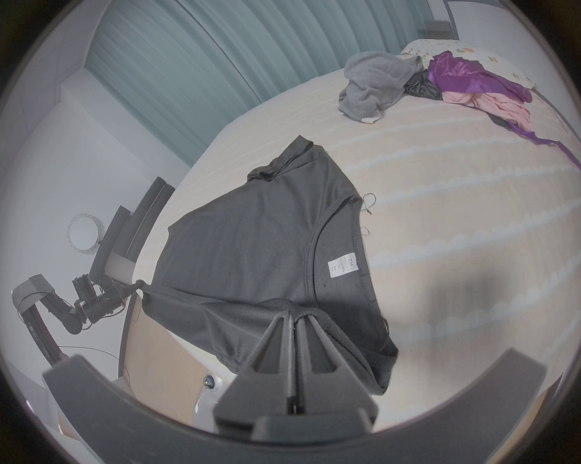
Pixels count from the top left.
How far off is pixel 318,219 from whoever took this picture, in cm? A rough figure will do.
21
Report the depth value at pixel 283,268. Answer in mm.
200
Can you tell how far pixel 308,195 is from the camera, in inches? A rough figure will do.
9
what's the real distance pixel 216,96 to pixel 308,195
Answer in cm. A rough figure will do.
177
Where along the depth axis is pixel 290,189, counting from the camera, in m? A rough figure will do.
0.27
